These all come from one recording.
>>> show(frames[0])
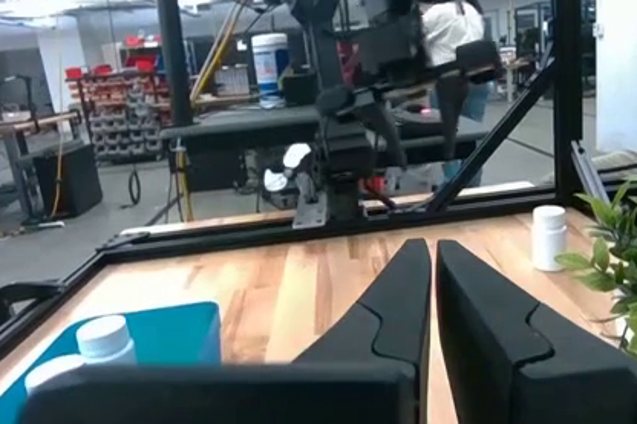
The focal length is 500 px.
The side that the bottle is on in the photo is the left.
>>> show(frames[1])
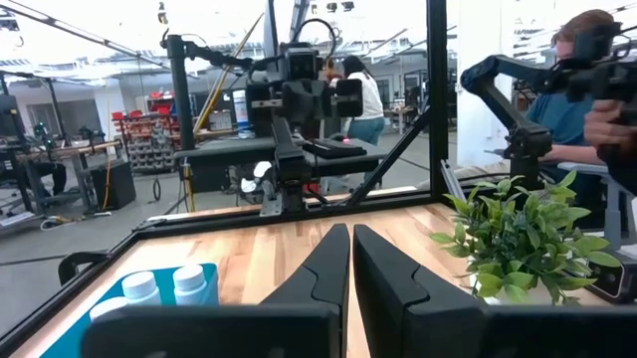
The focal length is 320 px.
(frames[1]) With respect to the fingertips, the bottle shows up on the left side of the frame.
